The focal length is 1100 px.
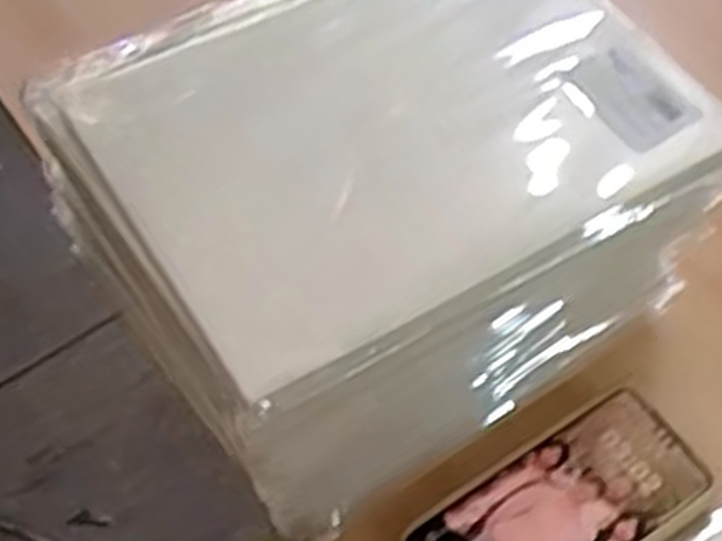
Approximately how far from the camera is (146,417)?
5.011 ft

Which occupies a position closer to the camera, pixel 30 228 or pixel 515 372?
pixel 515 372

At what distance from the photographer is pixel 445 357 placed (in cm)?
49.9

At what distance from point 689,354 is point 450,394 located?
227mm

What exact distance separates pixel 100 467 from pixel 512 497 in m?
1.05

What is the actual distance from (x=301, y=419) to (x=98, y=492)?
114.6 cm

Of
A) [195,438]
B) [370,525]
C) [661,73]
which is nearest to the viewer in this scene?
[661,73]

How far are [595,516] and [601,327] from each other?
4.09 inches

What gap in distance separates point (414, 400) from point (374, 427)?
0.077 ft

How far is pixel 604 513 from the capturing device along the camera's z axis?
0.58m

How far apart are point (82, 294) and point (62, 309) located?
0.04 metres

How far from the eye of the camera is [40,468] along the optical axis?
1.52 metres

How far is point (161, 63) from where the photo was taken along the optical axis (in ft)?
1.78

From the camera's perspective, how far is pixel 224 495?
149.7 centimetres

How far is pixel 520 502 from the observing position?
22.95 inches

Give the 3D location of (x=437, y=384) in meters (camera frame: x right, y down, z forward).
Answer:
(0.036, 0.053, 0.511)

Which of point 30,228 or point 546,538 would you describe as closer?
point 546,538

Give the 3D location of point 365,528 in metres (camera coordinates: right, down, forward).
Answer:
(0.003, 0.134, 0.567)

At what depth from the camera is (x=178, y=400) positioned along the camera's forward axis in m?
1.51

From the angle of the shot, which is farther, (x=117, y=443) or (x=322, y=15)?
(x=117, y=443)

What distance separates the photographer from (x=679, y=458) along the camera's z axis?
0.59 m

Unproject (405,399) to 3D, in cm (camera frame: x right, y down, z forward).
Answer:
(2.1, 5.9, 50.1)

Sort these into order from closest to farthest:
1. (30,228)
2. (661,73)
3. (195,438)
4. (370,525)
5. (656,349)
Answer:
(661,73) < (370,525) < (656,349) < (195,438) < (30,228)
